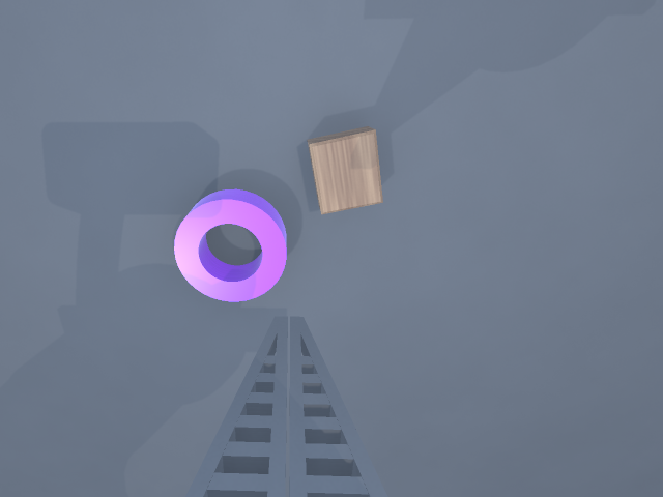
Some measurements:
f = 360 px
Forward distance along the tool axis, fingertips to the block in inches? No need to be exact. 3 inches.
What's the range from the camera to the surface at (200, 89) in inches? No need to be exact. 7 inches.
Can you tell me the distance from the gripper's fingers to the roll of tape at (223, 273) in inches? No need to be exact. 3 inches.
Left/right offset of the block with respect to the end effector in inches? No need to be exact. 1 inch to the right.
